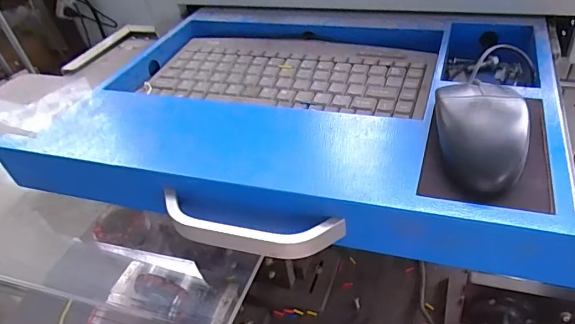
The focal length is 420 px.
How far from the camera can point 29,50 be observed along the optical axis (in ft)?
5.673

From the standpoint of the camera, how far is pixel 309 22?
19.53 inches

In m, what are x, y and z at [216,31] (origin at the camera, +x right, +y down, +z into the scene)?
(-0.084, -0.159, 0.534)

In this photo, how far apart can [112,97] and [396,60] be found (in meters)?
0.278

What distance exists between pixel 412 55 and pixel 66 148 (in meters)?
0.332

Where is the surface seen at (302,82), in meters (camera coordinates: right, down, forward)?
(0.017, -0.080, 0.429)

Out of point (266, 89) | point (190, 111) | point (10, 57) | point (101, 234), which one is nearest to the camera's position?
point (190, 111)

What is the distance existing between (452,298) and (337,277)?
17.3cm

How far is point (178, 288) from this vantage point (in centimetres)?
56.7

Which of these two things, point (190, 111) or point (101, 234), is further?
point (101, 234)

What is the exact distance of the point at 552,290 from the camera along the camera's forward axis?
1.452ft

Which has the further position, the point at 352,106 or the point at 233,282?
the point at 233,282

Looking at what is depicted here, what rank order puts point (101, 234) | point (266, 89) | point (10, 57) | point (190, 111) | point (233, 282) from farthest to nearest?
point (10, 57) → point (101, 234) → point (233, 282) → point (266, 89) → point (190, 111)

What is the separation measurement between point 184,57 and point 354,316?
1.353 feet

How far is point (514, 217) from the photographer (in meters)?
0.238

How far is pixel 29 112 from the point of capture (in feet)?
1.754

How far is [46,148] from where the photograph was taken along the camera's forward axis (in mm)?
364

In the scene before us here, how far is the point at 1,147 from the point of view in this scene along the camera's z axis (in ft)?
1.238

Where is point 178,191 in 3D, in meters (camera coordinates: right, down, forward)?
(-0.080, 0.022, 0.325)

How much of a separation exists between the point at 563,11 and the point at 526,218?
0.299 meters

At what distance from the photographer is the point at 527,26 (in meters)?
0.426

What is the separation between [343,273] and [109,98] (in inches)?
16.36

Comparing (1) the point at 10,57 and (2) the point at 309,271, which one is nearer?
(2) the point at 309,271
